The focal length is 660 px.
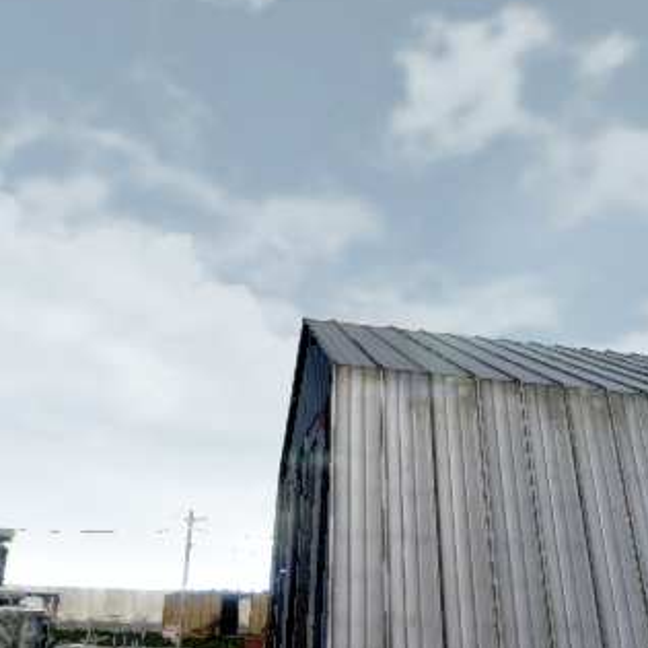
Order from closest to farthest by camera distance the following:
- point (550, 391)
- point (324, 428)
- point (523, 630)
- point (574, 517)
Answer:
point (523, 630) → point (574, 517) → point (550, 391) → point (324, 428)

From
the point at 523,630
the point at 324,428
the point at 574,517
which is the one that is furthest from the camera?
the point at 324,428

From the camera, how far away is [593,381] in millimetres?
21872

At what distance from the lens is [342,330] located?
28627mm

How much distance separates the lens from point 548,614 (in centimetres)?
1582

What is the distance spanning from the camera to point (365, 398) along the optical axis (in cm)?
1880

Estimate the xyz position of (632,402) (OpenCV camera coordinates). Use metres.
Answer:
(9.78, 2.55, 20.08)

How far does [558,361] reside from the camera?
87.7 feet

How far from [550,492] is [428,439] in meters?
3.79

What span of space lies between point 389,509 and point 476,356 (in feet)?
29.3

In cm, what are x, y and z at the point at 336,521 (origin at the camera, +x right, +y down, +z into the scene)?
(36, 523, 1657)

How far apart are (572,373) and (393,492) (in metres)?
9.84

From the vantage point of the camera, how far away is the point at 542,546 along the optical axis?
16.8m

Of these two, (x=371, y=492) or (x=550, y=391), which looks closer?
(x=371, y=492)

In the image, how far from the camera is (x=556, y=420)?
63.3ft

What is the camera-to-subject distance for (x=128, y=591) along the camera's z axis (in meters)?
56.5

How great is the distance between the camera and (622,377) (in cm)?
2388

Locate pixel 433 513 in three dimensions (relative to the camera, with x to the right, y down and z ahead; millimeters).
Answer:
(2989, 5186, 17059)

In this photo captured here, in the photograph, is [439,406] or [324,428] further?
[324,428]

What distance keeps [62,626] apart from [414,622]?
165ft

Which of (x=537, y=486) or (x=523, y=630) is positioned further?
(x=537, y=486)

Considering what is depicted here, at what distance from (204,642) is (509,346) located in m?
34.0

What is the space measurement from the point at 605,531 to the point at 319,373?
12251 millimetres
